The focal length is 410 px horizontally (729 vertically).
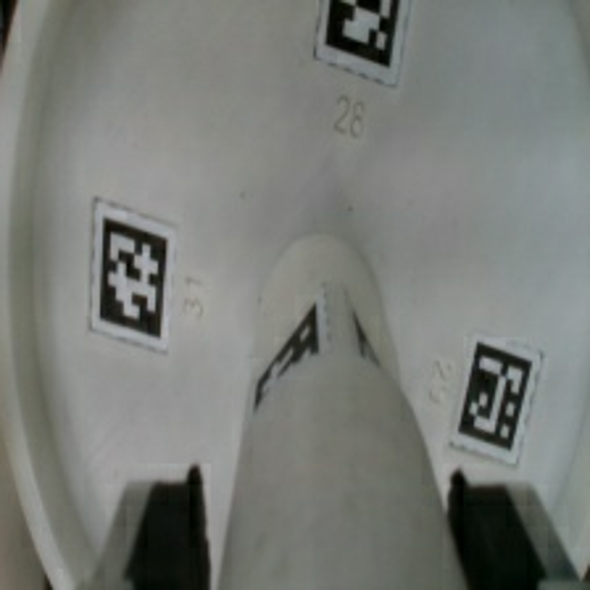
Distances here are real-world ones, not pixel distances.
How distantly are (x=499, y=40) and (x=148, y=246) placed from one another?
0.114 meters

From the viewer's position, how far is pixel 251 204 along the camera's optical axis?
0.133 meters

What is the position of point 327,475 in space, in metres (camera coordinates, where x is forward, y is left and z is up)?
(0.063, -0.004, -0.016)

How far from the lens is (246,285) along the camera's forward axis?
13.7 centimetres

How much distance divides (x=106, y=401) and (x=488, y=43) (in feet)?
0.457

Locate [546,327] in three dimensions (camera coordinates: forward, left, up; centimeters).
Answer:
(14.1, -8.3, -0.7)

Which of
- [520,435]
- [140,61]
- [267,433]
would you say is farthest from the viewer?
[520,435]

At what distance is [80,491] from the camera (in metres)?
0.149

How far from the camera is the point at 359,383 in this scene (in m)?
0.077

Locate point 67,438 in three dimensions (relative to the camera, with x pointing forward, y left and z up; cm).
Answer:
(14.5, 8.1, -2.9)

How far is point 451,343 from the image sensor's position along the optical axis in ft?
0.466

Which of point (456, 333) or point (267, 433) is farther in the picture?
point (456, 333)

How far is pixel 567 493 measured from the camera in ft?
0.483

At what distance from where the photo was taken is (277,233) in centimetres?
13.4

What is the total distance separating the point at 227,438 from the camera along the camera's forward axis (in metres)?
0.147

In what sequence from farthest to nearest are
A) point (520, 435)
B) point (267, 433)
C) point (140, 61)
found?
point (520, 435)
point (140, 61)
point (267, 433)

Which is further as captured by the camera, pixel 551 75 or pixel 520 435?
pixel 520 435

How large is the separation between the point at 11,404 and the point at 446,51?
0.147 m

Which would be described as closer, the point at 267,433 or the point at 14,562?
the point at 267,433

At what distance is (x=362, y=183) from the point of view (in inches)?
5.20

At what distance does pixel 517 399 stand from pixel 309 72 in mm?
96

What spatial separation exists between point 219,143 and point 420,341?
0.248ft

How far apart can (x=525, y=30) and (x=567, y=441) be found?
0.082 meters
